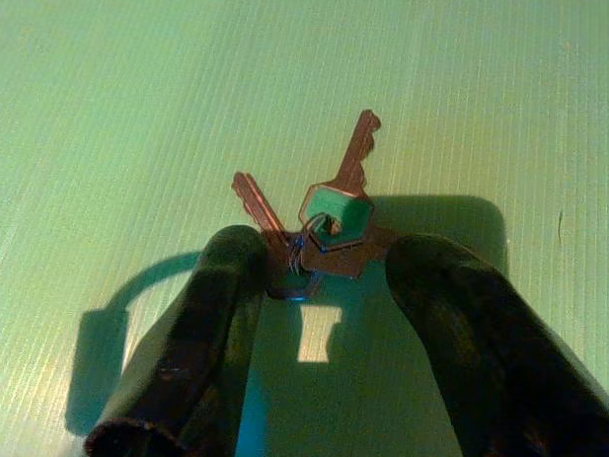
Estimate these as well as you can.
closer to viewer the surface at (x=325, y=10) vs the surface at (x=309, y=279): the surface at (x=309, y=279)
depth of the keys at (x=319, y=223): 11.7 centimetres
farther target (the surface at (x=207, y=354), the surface at (x=362, y=52)): the surface at (x=362, y=52)
the surface at (x=593, y=219) distance from lens: 12.0 centimetres
range the surface at (x=362, y=52) to the surface at (x=325, y=10): 2.3 centimetres
farther one between the surface at (x=132, y=231) and the surface at (x=376, y=410): the surface at (x=132, y=231)
estimated 3D distance, the keys at (x=319, y=223) to the surface at (x=207, y=354): 6.3 centimetres
